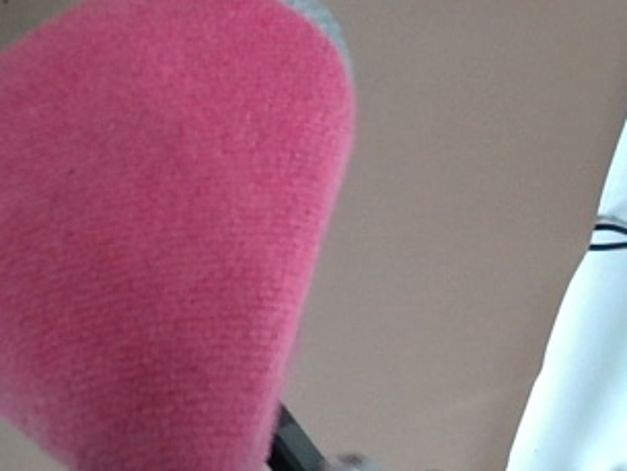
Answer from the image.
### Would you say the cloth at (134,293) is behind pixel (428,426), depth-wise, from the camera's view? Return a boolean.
False

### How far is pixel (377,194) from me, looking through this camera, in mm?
It's about 577 millimetres away.

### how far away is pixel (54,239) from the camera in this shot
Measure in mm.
Estimated at 133 millimetres.

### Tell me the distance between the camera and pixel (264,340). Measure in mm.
About 135 millimetres from the camera.

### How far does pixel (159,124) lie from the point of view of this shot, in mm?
I'd estimate 141 millimetres.

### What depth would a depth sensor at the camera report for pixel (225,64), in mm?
The camera is 149 millimetres from pixel (225,64).

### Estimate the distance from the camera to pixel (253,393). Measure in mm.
About 133 millimetres from the camera.

